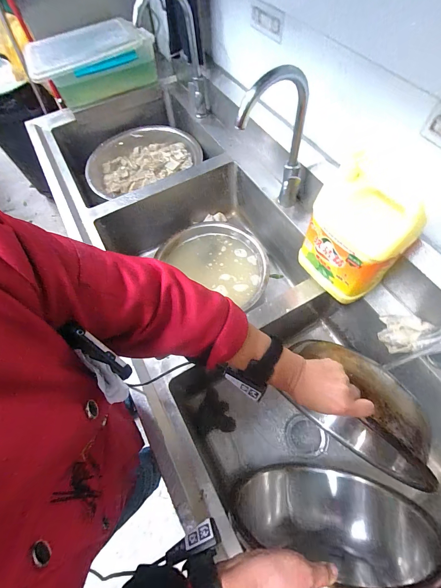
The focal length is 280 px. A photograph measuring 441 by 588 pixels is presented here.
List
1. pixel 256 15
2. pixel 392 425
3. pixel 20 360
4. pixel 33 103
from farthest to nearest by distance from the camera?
pixel 33 103 > pixel 256 15 > pixel 392 425 > pixel 20 360

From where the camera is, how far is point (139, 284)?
311 millimetres

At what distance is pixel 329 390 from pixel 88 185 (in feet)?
3.630

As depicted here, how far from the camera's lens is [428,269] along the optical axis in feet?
1.933

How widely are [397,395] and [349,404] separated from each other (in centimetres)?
13.3

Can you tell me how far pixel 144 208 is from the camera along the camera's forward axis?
3.033 ft

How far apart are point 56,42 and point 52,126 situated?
282 mm

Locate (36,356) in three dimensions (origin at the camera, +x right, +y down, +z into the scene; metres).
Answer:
(-0.146, 0.050, 0.221)

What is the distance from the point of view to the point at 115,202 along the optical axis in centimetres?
90.3

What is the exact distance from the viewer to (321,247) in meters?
0.621

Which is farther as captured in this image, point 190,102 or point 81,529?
point 190,102

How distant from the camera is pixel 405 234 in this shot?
1.539 feet

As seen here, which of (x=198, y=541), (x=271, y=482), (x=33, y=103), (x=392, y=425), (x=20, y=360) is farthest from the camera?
(x=33, y=103)

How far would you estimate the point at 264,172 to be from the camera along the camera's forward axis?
37.25 inches

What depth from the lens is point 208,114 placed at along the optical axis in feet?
3.464

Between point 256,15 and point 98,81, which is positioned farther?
point 98,81

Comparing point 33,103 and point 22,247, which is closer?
point 22,247

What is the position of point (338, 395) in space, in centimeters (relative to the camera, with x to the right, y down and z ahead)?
(16.1, 13.9, 37.9)

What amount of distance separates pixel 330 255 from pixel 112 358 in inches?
19.86

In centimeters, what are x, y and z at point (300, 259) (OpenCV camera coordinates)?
(20.8, -9.1, 72.7)

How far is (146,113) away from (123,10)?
1.030ft

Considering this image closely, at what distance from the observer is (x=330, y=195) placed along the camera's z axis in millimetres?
567

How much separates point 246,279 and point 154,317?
0.633 metres
